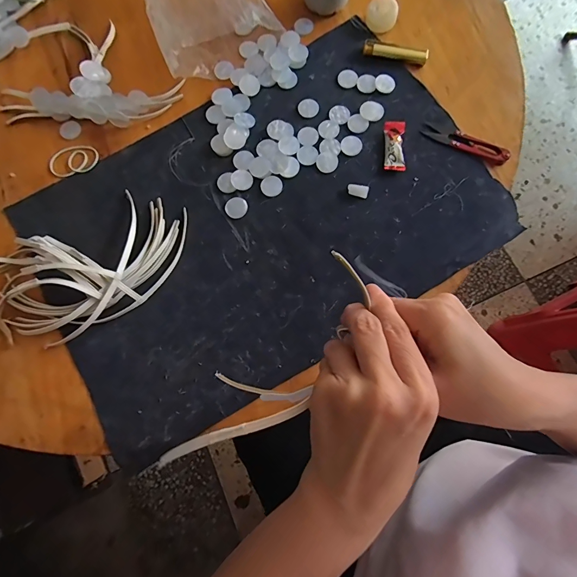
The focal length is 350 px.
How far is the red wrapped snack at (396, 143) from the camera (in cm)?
41.2
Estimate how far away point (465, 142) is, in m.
0.412
